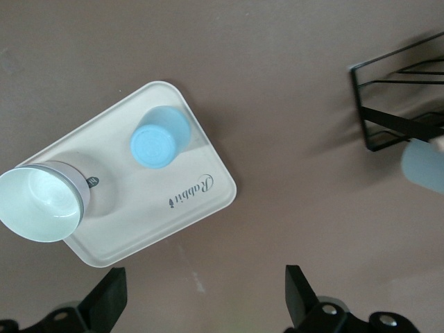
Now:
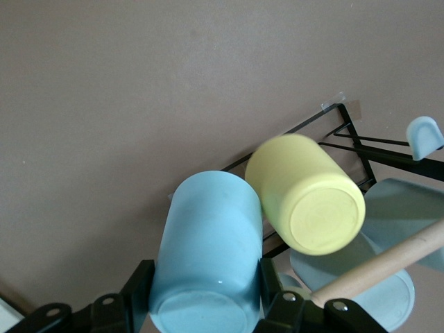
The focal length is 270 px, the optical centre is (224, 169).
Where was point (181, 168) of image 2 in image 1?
[367, 42]
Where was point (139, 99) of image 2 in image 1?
out of view
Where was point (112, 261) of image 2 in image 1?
[287, 116]
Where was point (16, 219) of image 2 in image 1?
[227, 63]
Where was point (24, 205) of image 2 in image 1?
[237, 51]
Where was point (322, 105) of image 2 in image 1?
out of view
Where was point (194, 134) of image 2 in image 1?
[388, 12]
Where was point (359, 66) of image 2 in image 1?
out of view
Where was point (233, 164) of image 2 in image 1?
[411, 46]
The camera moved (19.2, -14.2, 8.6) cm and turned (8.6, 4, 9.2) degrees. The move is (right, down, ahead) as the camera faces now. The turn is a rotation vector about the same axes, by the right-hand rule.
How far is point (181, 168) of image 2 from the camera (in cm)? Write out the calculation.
In image 1: (367, 42)
Lens distortion: small
With the camera's turn undone = (367, 42) rotated by (-8.6, -4, -9.2) degrees = (319, 74)
Shift in x = 319 - 181 = 138 px
Pixels from centre = 319 - 224 = 95 px
Depth = (focal length · move right - pixels from centre · move ahead) / shift = (270 · 19.2 - 95 · 8.6) / 138 = (5184 - 817) / 138 = 4367 / 138 = 31.6 cm
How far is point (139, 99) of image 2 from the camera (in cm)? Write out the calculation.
In image 1: out of view, so can't triangulate
Depth by eye ≈ 29.0 cm
